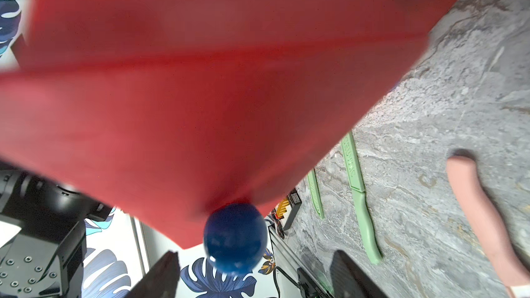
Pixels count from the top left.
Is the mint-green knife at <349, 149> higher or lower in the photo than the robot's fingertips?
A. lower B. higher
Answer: B
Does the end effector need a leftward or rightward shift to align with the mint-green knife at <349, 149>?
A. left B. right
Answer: B
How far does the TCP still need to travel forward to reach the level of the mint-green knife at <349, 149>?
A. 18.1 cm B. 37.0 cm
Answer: A
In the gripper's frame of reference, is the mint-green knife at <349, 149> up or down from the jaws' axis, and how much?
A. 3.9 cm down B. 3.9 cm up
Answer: A
